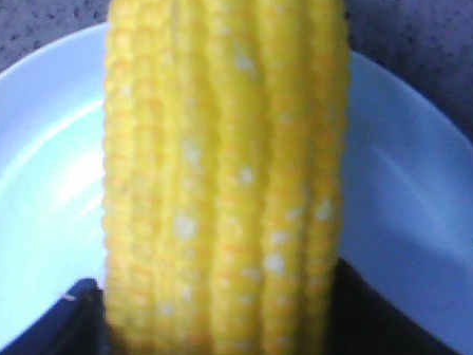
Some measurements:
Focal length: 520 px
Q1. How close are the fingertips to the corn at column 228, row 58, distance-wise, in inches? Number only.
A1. 2.2

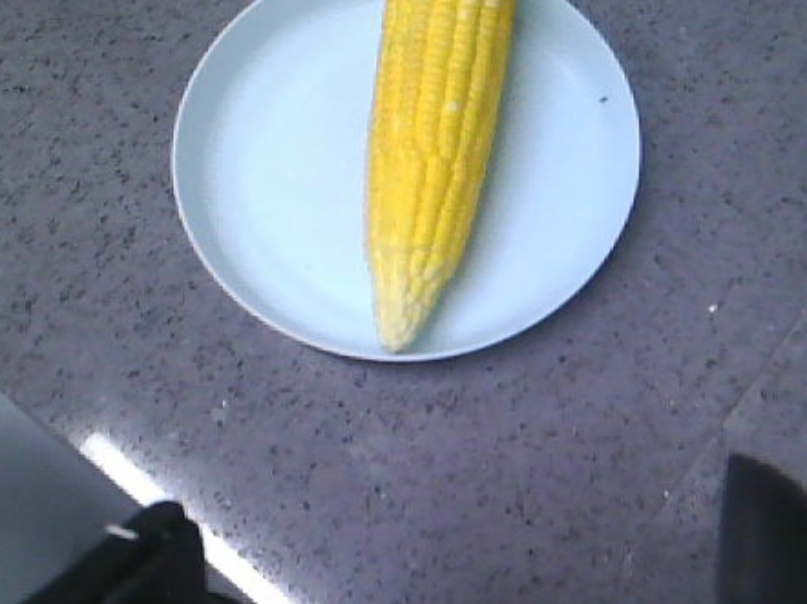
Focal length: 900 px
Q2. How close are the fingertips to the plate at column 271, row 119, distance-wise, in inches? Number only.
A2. 11.9

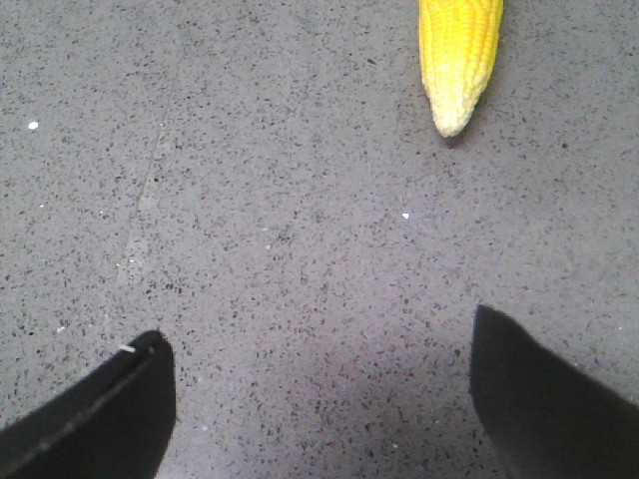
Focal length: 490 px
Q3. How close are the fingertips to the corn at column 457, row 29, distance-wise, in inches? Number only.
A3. 8.9

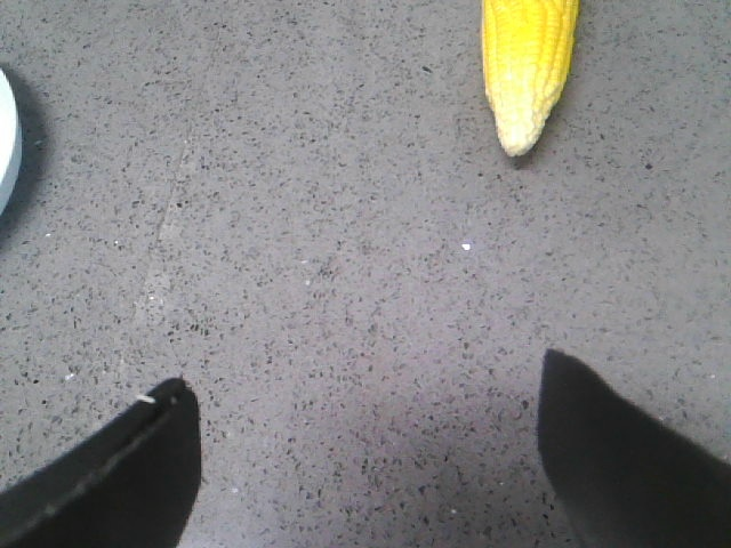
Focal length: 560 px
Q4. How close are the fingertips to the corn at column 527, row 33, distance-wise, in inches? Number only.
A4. 8.9

